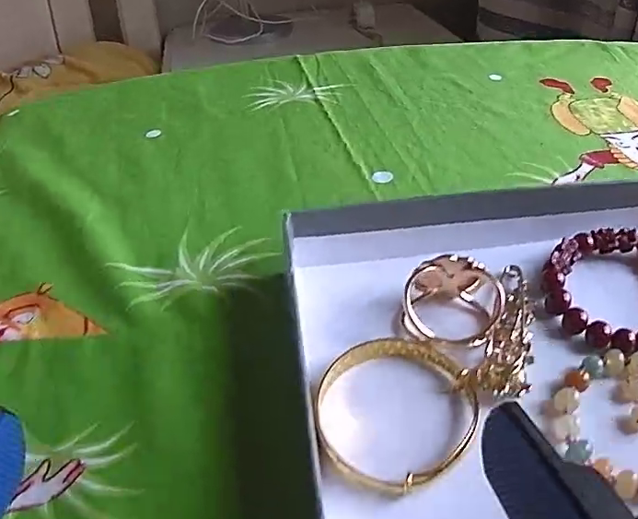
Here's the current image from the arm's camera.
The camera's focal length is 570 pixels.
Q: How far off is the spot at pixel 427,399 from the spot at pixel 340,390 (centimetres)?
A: 3.2
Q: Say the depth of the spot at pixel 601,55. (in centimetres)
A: 47.7
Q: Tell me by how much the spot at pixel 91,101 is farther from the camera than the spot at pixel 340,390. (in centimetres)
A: 21.7
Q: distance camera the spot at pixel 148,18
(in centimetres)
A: 99.2
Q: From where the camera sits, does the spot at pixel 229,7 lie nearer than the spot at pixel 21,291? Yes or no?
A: no
